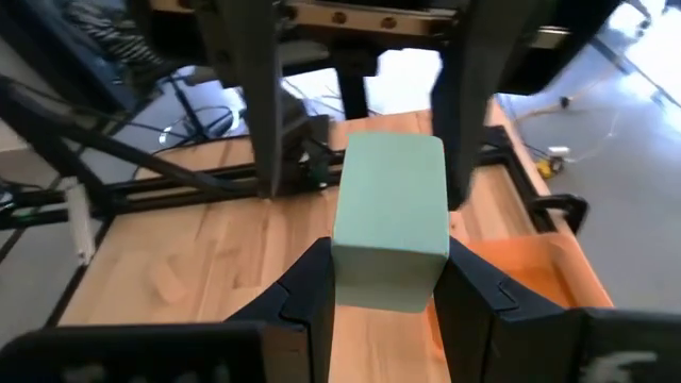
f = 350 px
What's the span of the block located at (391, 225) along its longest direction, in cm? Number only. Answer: 5.7
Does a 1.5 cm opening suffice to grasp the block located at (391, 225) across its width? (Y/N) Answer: N
